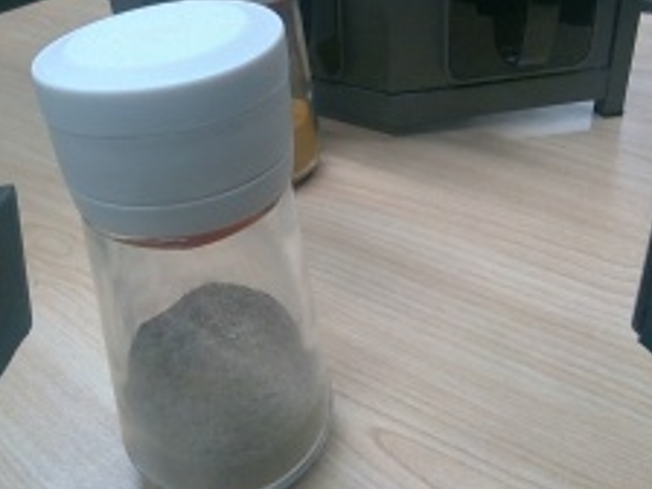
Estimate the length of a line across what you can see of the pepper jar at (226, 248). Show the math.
Real size ≈ 5.5 cm
Edges: (95, 281), (299, 231)
Size in the image = √((299 − 95)² + (281 − 231)²) = 210 px
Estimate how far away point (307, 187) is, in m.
0.353
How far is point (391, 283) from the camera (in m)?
0.280
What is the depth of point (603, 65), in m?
0.371
